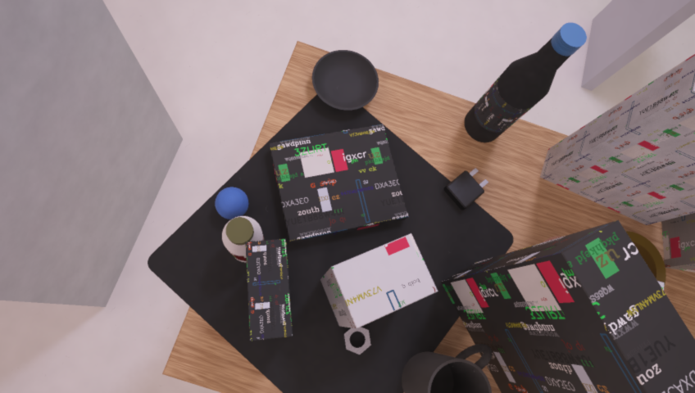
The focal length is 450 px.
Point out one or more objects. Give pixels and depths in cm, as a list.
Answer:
- box (378,282): 45.4 cm
- bottle (241,234): 49.7 cm
- ball (231,203): 56.8 cm

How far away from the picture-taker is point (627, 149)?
54.2cm

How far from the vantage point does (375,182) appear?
0.621 m

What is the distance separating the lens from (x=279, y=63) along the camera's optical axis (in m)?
1.484

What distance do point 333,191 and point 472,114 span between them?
9.45 inches

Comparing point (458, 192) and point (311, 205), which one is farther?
point (458, 192)

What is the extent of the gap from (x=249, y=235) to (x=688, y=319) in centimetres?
64.5

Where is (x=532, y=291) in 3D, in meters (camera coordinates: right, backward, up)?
(0.170, -0.411, -0.087)

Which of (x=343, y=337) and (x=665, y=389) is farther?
(x=343, y=337)

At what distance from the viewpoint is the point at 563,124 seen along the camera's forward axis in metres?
1.566

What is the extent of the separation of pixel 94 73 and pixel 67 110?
0.090 m

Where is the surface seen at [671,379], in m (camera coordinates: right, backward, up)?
(0.241, -0.332, -0.136)

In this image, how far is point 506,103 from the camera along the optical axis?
57.9cm

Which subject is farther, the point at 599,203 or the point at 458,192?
the point at 599,203

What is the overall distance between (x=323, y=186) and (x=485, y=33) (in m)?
1.285

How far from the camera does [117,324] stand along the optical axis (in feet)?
3.977

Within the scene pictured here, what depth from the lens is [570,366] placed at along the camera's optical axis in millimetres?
406

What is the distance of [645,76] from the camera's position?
1668 millimetres
